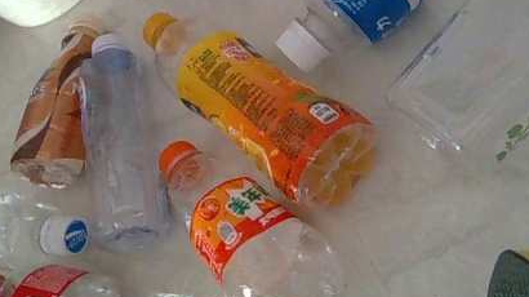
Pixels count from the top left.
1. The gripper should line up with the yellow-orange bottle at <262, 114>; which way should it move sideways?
right
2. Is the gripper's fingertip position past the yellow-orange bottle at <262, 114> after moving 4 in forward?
Nope.
